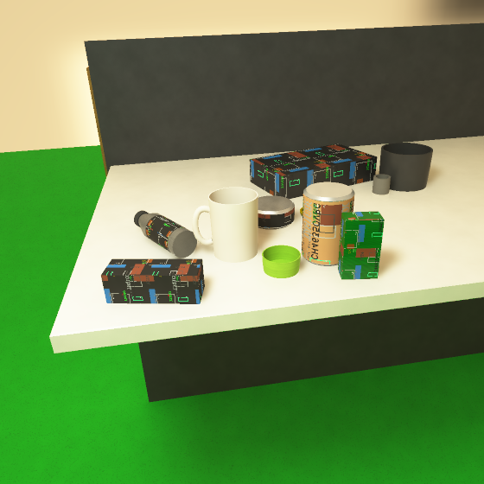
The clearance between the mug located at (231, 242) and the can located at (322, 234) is 6.8 cm.
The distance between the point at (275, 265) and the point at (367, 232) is 13.5 cm.
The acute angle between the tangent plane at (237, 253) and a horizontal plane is 88 deg.
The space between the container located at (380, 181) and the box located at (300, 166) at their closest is 4.8 cm.
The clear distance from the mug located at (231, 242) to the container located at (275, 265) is 2.7 cm.
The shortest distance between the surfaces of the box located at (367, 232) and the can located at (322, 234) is 0.9 cm.
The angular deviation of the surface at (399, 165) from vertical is 1 deg.
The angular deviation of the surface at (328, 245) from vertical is 0 deg.
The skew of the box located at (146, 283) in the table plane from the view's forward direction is 85 deg.
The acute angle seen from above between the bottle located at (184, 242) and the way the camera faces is 39 deg.
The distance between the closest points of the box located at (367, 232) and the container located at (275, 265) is 5.5 cm.
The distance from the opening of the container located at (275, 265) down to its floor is 2.3 cm.
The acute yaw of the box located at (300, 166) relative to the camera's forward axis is 65 deg.
